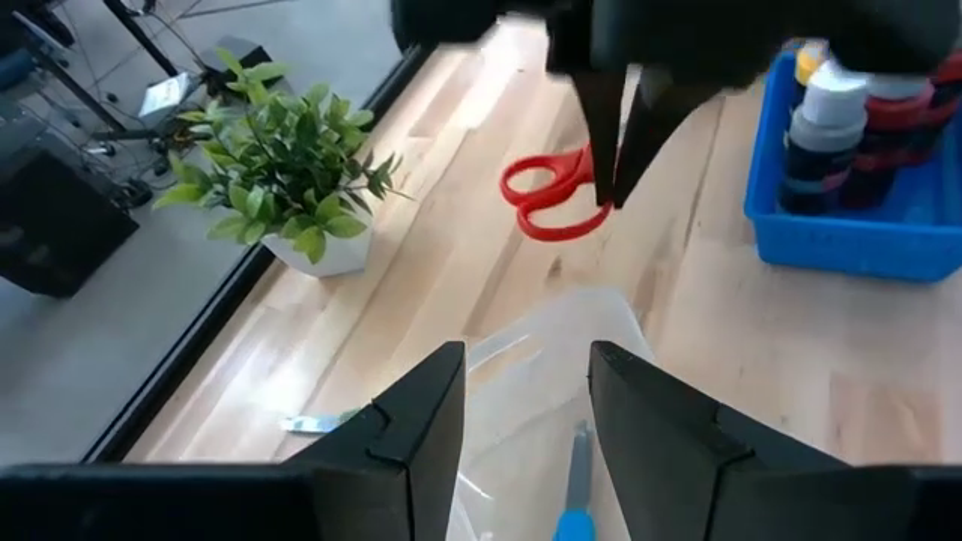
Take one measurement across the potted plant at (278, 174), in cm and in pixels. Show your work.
Real span ~ 12.4 cm
Edges: (252, 244), (311, 88)
Span in the image = sqrt((311 - 252)**2 + (244 - 88)**2) = 167 px
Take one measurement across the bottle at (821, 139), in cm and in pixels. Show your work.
Real span ~ 3.5 cm
Edges: (790, 128), (855, 152)
Span in the image = sqrt((855 - 790)**2 + (152 - 128)**2) = 69 px
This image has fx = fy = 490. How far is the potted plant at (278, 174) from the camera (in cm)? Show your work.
Depth = focal length * real span / span in the image = 490 * 12.4 / 167 = 36.4 cm
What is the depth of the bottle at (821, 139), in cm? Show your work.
Depth = focal length * real span / span in the image = 490 * 3.5 / 69 = 24.9 cm
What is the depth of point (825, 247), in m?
0.264
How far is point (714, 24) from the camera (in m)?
0.117
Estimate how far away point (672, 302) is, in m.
0.311
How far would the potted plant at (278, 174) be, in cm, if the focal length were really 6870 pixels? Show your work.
Depth = focal length * real span / span in the image = 6870 * 12.4 / 167 = 510.1 cm
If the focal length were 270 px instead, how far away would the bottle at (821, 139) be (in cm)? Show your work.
Depth = focal length * real span / span in the image = 270 * 3.5 / 69 = 13.7 cm
